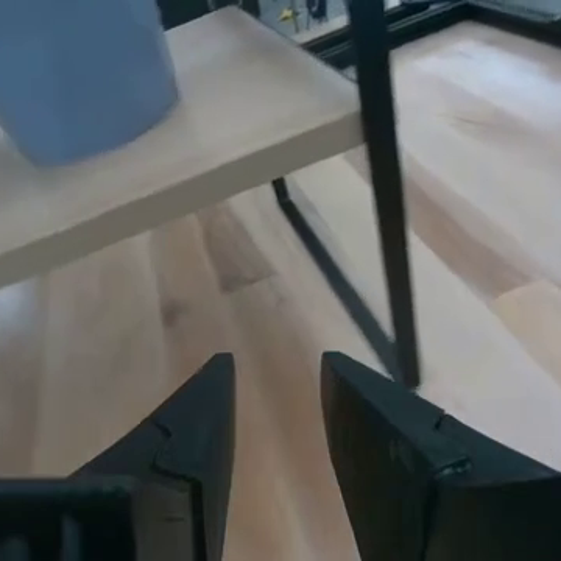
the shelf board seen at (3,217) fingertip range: 12.4 cm
